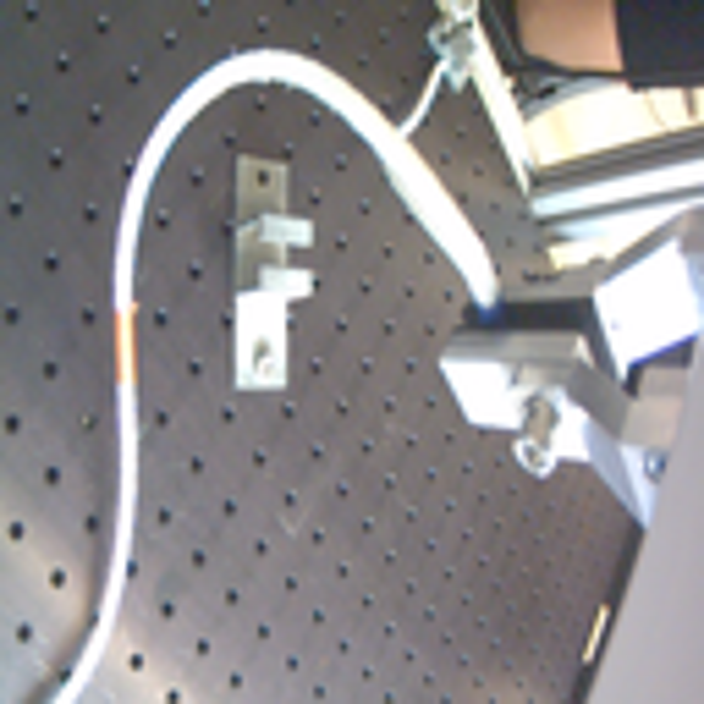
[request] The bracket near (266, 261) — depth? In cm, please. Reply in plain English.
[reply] The distance between the lens and the bracket near (266, 261) is 29.1 cm.
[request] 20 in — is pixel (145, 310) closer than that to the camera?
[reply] yes
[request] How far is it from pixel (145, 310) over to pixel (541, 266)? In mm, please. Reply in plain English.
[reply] Between pixel (145, 310) and pixel (541, 266), the distance is 313 mm.
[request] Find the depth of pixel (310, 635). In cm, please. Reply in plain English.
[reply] Pixel (310, 635) appears at a camera distance of 30.5 cm.
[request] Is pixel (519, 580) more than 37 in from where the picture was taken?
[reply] no
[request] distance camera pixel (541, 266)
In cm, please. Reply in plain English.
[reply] From the viewpoint of this photo, pixel (541, 266) is 44.2 cm away.
